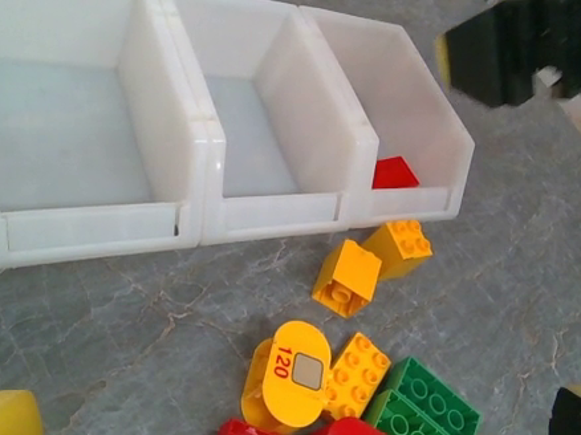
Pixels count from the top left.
For moving the green plastic brick at 390,413 to the yellow brick at 399,243, state the direction in the image: up or down. up
is the robot's hand on the left or right of the yellow brick at 399,243 in this shot? left
In this photo, is the green plastic brick at 390,413 on the left or the right side of the gripper? right
After a forward step of 100 millimeters, would the gripper's fingertips sit beyond the yellow brick at 399,243? True or false? false
